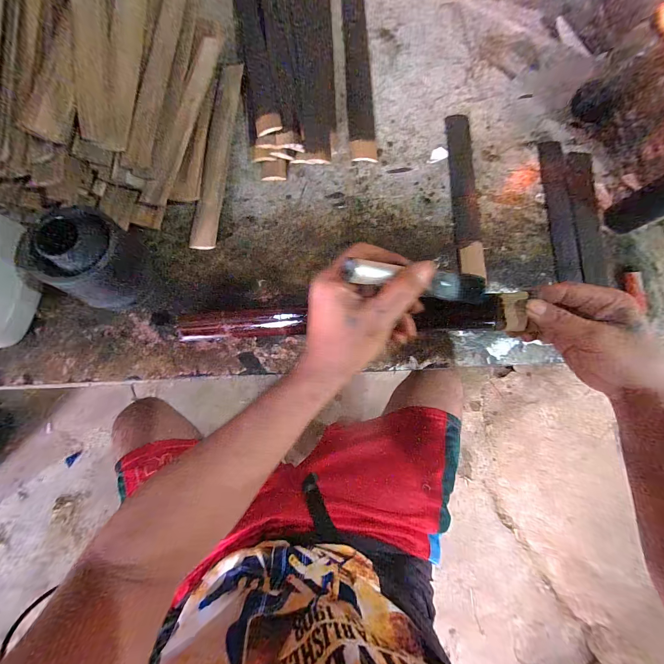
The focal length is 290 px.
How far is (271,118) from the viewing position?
45.9 cm

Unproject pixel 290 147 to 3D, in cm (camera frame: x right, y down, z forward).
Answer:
(-6.8, -30.1, 47.0)

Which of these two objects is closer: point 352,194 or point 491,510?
point 352,194

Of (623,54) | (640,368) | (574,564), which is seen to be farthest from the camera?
(574,564)

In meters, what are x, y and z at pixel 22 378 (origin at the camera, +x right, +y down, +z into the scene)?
(-0.416, 0.062, 0.387)

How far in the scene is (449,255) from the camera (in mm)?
472

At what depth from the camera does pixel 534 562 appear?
34.33 inches

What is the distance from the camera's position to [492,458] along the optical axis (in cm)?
92.3

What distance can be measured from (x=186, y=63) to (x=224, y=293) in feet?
1.214

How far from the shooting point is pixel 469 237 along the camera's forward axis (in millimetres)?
478

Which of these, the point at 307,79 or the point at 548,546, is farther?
the point at 548,546

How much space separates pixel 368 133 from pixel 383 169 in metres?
0.071

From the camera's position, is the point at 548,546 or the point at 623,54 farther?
the point at 548,546

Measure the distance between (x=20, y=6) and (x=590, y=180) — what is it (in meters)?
0.876

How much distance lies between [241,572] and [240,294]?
0.350 m

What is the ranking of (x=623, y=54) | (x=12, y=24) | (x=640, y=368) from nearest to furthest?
(x=640, y=368)
(x=12, y=24)
(x=623, y=54)

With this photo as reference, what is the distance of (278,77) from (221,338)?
0.458 m

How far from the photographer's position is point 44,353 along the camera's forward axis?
1.295 ft

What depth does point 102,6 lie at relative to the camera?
412mm

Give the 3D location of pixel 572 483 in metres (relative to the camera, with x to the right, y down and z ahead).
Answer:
(0.685, 0.432, 0.821)

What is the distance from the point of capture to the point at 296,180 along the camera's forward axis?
483 mm

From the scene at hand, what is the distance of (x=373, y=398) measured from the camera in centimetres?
91.5

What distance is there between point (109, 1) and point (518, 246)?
0.717m
